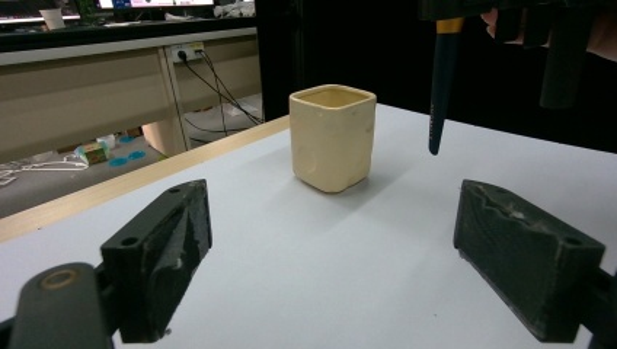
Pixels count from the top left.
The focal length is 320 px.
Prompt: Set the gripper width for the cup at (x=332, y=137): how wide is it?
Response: About 3.8 inches

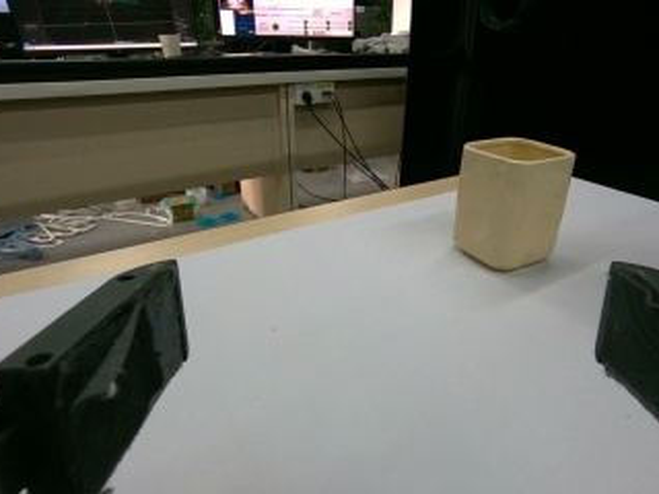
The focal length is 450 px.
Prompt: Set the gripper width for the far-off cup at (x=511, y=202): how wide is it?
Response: About 3.9 inches

